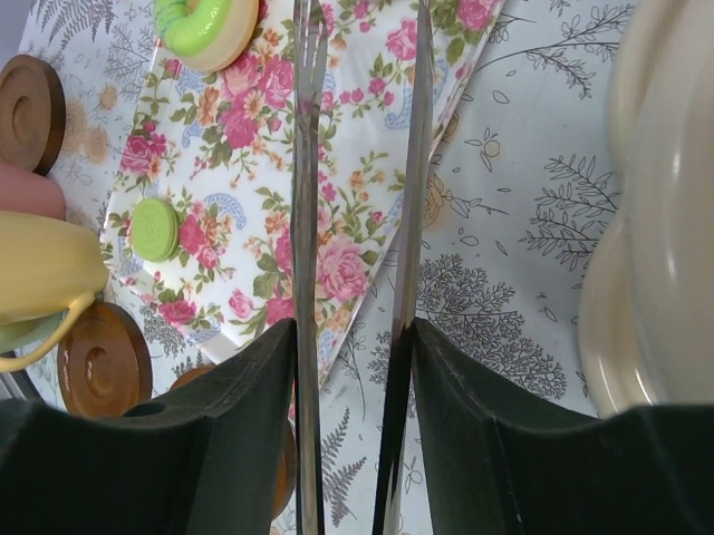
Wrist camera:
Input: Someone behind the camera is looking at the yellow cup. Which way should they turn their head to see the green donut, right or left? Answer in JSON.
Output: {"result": "right"}
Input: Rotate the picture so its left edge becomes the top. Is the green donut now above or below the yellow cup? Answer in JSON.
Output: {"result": "below"}
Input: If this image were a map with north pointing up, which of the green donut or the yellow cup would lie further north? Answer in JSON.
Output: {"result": "the green donut"}
